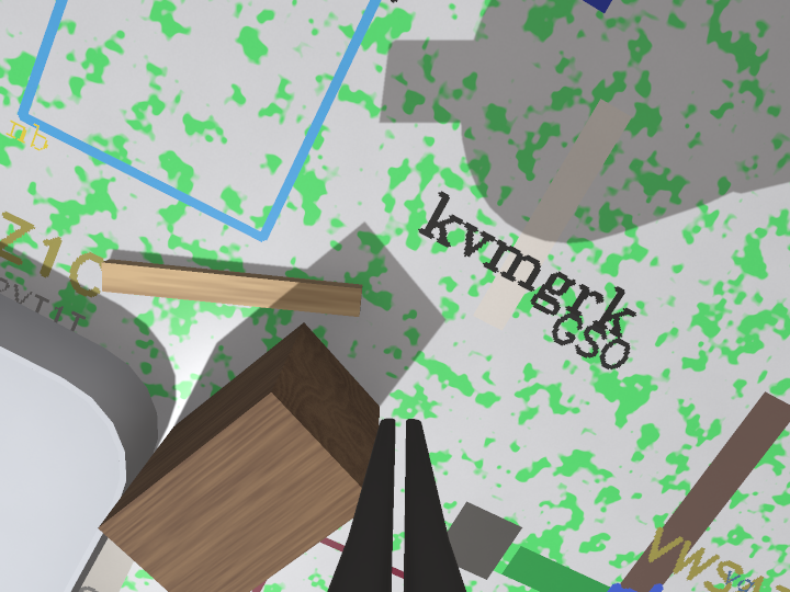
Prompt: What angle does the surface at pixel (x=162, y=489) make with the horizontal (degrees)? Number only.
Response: 0

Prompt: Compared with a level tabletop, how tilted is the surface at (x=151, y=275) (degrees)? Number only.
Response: 0

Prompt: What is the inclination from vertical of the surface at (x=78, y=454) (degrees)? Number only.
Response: 90

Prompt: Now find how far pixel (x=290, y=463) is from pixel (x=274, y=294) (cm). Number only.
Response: 6.1

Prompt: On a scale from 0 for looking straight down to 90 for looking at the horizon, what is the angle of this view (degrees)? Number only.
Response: 15

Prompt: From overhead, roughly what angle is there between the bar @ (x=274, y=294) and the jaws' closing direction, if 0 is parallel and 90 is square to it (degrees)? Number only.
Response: 5

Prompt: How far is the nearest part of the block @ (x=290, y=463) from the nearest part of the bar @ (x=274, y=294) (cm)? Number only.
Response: 0.6

